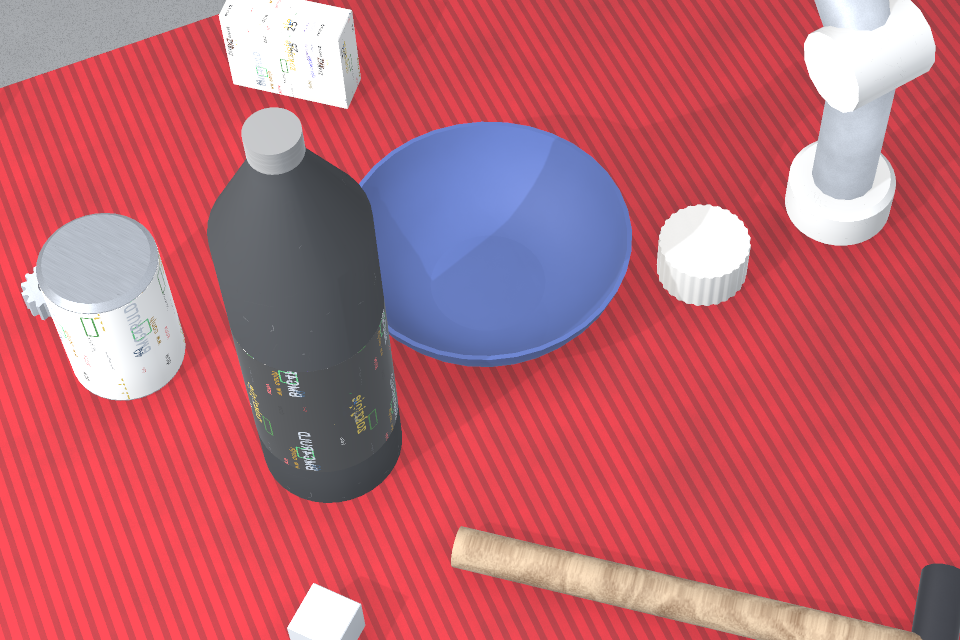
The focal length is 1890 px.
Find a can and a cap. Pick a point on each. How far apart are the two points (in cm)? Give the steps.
Can: at (112, 305), depth ~ 112.6 cm
Cap: at (703, 255), depth ~ 122.4 cm
Gap across the image ~ 36.5 cm
Depth gap = 122.4 - 112.6 = 9.8 cm
Distance = sqrt(gap across the image**2 + depth gap**2) = sqrt(36.5**2 + 9.8**2) = 37.8 cm
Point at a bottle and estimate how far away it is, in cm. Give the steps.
Location: (307, 314)
Edge pixels: (229, 323), (381, 285)
Span in the image = sqrt((381 - 229)**2 + (323 - 285)**2) = 157 px
True span ~ 8.5 cm
Distance from the camera = focal length * true span / span in the image = 1890 * 8.5 / 157 = 102.3 cm
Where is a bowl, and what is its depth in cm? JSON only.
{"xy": [495, 242], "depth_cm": 126.9}
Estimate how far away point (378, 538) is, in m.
1.156
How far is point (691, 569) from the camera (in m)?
1.138
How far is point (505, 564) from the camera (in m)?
1.119
